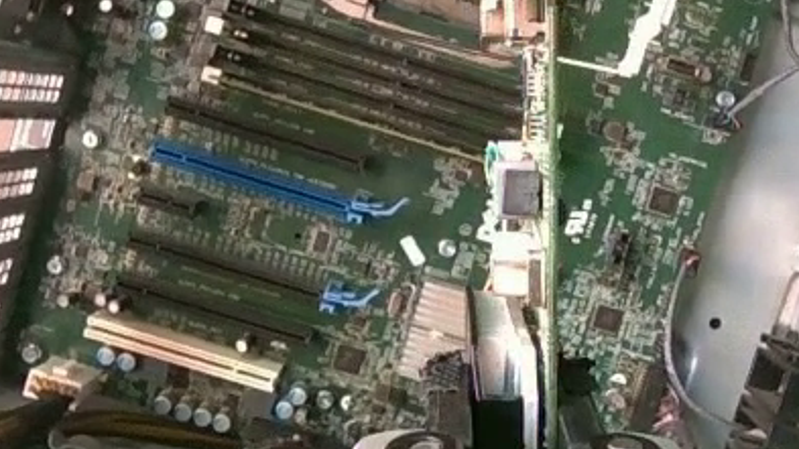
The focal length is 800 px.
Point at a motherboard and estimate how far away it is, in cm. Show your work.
Position in the image: (295, 161)
Edge pixels: (82, 22), (714, 193)
Apparent span = sqrt((714 - 82)^2 + (193 - 22)^2) = 655 px
Physical span: about 28.9 cm
Depth = focal length * physical span / apparent span = 800 * 28.9 / 655 = 35.3 cm
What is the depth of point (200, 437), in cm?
35.1
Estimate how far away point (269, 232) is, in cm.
35.6
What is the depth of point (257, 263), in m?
0.356
